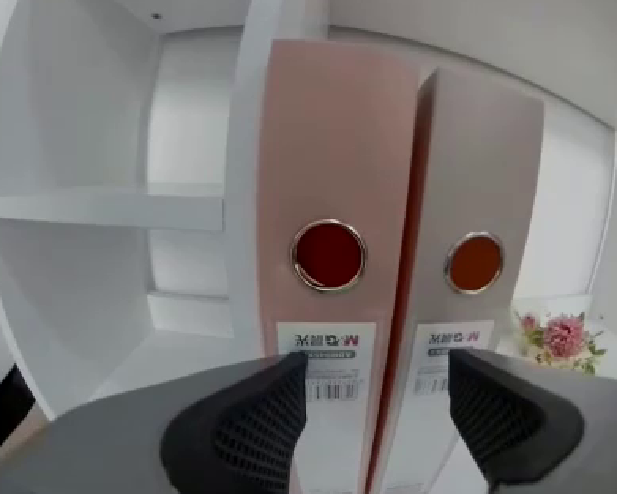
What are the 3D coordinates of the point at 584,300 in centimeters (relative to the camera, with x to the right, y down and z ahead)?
(64.6, 14.6, 32.1)

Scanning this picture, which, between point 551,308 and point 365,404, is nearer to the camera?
point 365,404

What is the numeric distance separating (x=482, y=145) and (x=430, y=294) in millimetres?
67

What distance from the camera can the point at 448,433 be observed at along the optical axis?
4.60 inches

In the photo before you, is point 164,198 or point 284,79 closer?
point 284,79

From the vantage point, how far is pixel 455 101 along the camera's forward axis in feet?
0.233

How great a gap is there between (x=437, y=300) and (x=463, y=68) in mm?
397

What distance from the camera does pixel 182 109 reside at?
0.332 m

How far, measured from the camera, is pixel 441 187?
8.0cm

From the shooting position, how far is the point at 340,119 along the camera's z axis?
0.078 m

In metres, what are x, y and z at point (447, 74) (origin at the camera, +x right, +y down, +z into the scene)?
(0.056, -0.077, 0.077)

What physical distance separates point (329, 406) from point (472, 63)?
0.475 meters

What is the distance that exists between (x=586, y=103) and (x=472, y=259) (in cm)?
54.0

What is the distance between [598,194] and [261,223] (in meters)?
0.682

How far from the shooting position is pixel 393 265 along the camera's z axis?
0.089m

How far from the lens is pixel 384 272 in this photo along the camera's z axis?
91mm

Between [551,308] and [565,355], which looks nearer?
[565,355]

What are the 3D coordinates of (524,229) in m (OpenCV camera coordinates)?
(0.095, -0.007, 0.077)

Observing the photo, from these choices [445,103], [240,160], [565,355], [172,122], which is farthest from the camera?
[172,122]

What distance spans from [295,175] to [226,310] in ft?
1.123

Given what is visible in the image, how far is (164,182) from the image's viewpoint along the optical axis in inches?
14.32

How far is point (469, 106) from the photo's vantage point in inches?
2.75

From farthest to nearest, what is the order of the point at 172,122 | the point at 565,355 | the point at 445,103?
the point at 172,122 > the point at 565,355 > the point at 445,103
